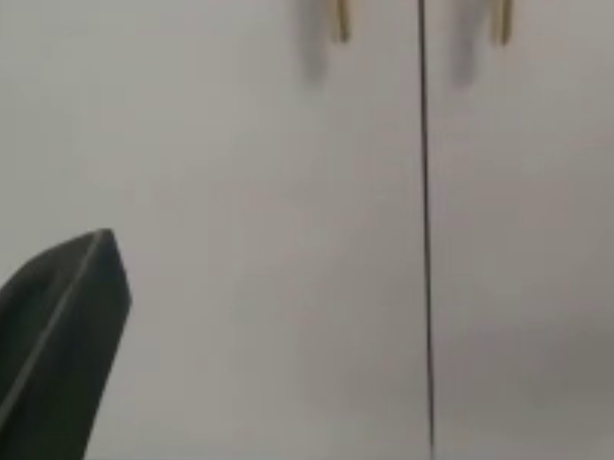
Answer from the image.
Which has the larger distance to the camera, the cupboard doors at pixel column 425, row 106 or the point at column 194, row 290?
point at column 194, row 290

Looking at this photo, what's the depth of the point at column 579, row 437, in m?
0.756

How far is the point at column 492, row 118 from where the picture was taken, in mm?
543

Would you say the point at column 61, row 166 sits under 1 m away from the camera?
Yes

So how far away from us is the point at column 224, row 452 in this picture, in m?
0.792

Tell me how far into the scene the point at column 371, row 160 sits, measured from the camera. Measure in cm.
57.0

